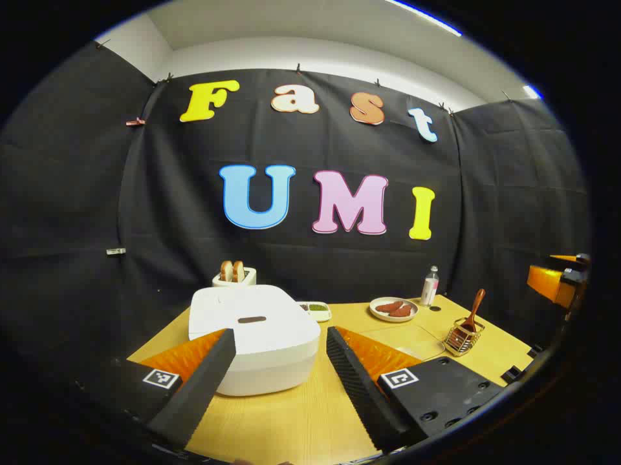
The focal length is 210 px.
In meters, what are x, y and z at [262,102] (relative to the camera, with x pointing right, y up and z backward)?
(-0.200, 0.720, -0.795)

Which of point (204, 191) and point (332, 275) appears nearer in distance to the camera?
point (204, 191)

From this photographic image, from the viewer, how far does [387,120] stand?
90.4 centimetres

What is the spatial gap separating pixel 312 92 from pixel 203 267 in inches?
43.47

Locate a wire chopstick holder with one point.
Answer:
[462, 338]

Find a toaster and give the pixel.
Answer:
(234, 274)

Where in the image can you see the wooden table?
[302, 420]

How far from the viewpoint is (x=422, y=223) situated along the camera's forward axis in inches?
36.20

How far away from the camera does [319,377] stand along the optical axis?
0.35 metres

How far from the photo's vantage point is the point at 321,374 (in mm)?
358

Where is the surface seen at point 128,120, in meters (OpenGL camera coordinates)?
(-0.832, 0.643, -0.548)

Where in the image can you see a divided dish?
(317, 310)

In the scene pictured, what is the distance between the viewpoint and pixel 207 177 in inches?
30.29

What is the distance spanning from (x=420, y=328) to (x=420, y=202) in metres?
0.66

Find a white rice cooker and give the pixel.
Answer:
(253,336)

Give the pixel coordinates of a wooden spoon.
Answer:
(473, 310)

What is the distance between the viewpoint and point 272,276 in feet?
2.77

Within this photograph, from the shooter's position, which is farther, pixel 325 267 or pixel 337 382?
pixel 325 267

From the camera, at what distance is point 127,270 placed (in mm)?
635

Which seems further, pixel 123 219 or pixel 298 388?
pixel 123 219

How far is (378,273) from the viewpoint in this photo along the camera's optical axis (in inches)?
35.22

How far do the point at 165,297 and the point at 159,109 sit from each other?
1091mm

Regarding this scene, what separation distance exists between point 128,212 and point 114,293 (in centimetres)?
42.8
